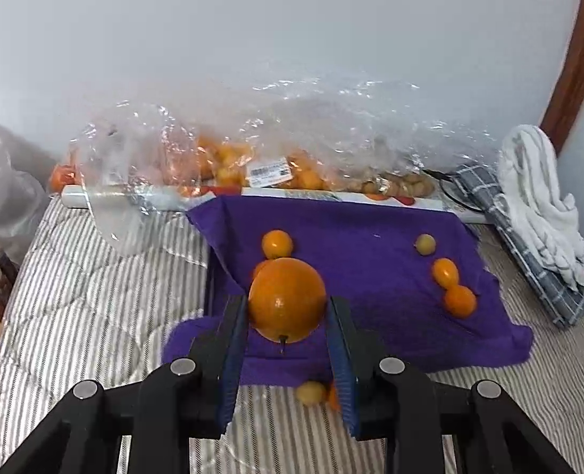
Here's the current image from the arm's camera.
A string stretched from pixel (333, 431) to pixel (546, 200) would measure seventeen inches.
From the camera's viewpoint, the closer of pixel (566, 210) and pixel (383, 416) is pixel (383, 416).
From where the picture was taken, pixel (241, 241) is about fourteen inches away.
The scene depth at pixel (546, 200) is fifteen inches.
